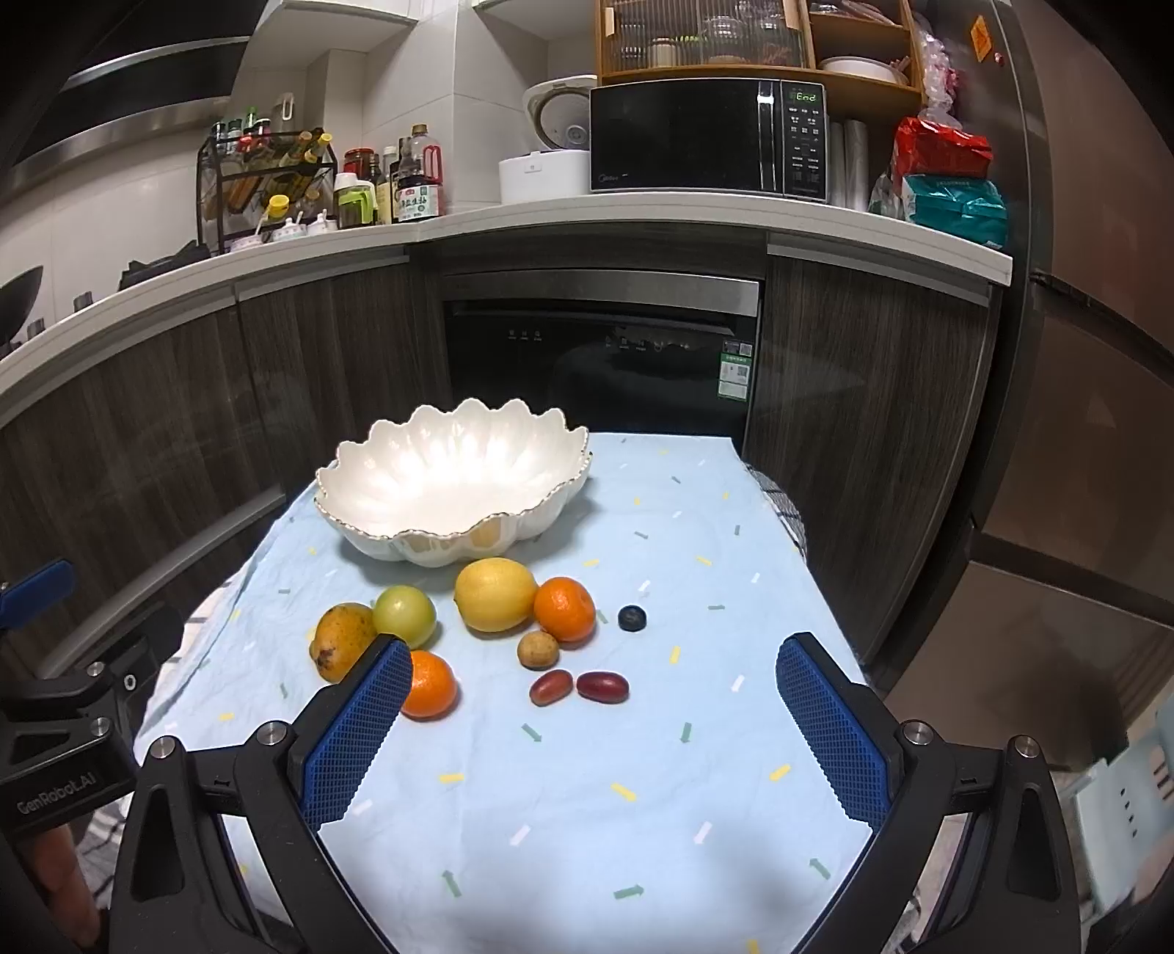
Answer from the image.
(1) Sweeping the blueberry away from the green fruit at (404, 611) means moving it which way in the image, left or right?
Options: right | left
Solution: right
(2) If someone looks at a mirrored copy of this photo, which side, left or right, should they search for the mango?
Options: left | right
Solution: right
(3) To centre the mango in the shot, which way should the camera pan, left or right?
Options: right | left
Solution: left
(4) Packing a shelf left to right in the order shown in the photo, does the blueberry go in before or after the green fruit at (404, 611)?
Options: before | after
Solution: after
